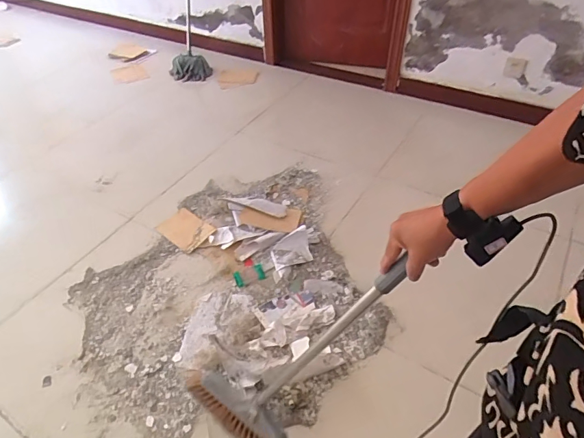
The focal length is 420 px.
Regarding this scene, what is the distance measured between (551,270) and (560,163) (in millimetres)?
1120

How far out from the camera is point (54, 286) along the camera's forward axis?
60.97 inches

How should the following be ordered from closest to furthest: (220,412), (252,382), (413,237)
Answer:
(413,237) < (220,412) < (252,382)

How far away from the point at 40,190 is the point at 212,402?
144.0 cm

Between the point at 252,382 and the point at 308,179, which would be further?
the point at 308,179

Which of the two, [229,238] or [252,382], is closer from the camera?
[252,382]

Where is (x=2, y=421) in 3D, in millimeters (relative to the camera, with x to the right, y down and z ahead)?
(-863, 603, 1213)

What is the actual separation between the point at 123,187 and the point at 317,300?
112.1 centimetres

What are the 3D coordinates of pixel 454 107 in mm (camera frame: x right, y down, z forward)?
(872, -604, 2320)

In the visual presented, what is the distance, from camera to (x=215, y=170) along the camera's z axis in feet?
6.827

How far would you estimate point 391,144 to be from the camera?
2.209 m

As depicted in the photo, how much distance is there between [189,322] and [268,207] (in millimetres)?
612

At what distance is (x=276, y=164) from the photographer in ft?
7.196

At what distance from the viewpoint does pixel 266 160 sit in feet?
7.205

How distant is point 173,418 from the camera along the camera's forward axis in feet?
4.047

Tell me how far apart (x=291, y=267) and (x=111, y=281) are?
27.18 inches

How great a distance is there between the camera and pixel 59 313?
1.483 m

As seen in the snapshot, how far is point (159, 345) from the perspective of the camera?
1395mm

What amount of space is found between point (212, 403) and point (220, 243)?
2.242 ft

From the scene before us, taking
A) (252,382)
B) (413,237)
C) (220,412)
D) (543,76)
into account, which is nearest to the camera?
(413,237)

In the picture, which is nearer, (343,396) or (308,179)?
(343,396)

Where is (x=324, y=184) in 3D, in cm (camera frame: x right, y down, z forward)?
(14.9, -16.3, 198.5)

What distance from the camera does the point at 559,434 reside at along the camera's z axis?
0.235 metres
